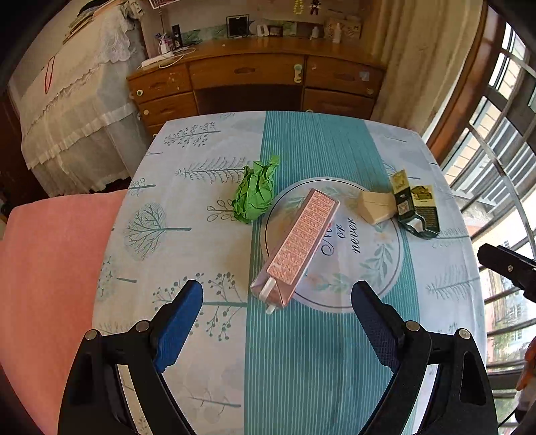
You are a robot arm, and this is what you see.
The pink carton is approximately 3.6 cm in width.
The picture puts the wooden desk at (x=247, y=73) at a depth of 65.4 cm.
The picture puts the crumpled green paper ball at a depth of 25.1 cm.
